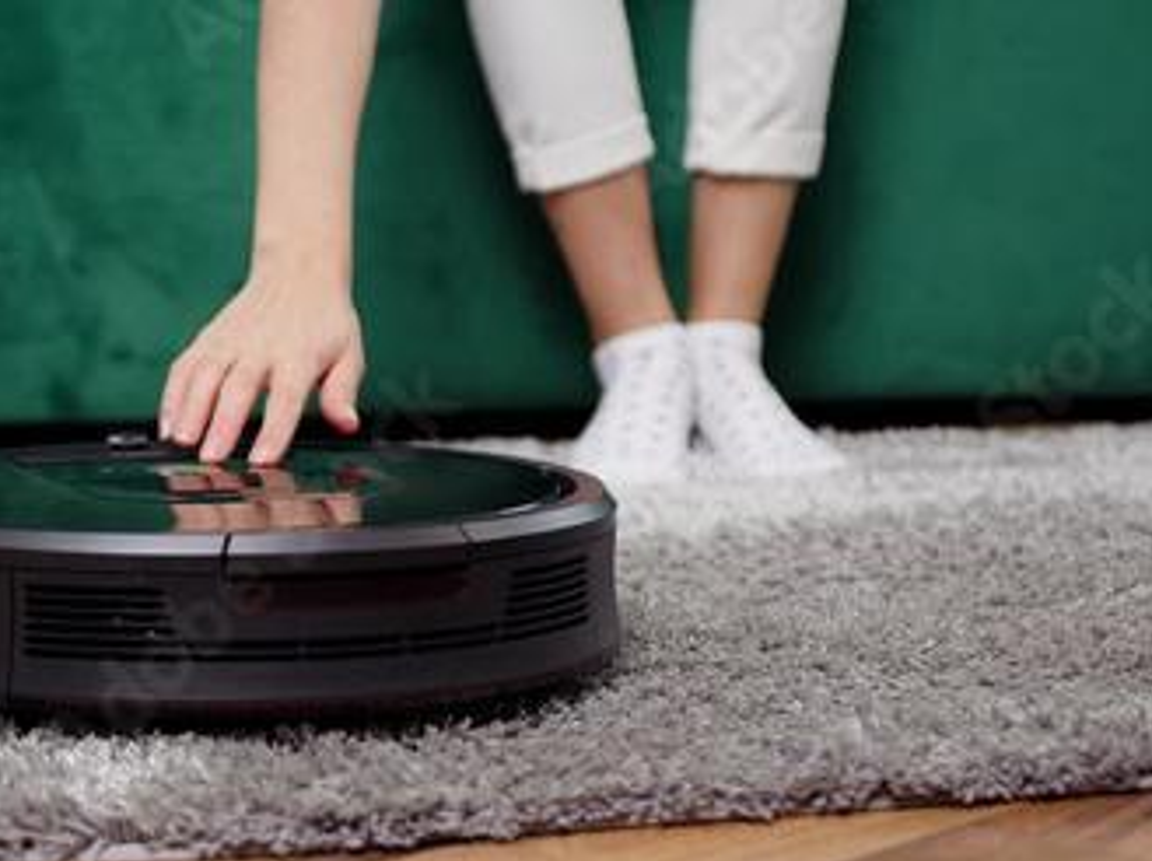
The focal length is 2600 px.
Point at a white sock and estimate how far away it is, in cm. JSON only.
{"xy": [639, 407], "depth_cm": 160.2}
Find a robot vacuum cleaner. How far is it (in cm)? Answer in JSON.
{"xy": [211, 582], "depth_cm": 96.7}
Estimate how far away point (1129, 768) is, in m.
0.96
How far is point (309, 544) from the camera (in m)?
0.97
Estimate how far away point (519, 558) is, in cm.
100.4
